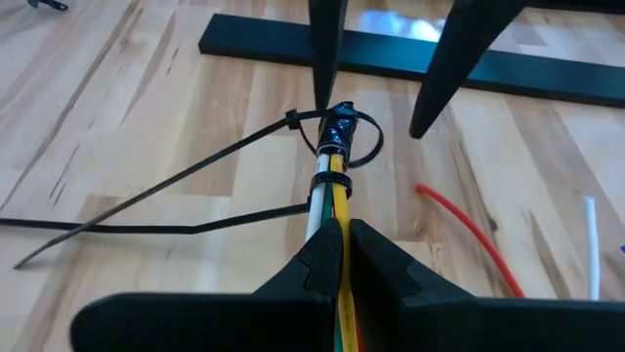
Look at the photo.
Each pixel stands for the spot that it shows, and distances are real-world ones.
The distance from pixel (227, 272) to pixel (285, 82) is 16.0 cm.
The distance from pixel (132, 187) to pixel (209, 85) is 10.2 cm.
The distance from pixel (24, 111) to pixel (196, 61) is 12.7 cm.
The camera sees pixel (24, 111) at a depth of 22.3 cm.
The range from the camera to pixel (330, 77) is 12.4 cm.
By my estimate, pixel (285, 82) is 26.3 cm from the camera.
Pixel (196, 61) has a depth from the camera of 26.8 cm.
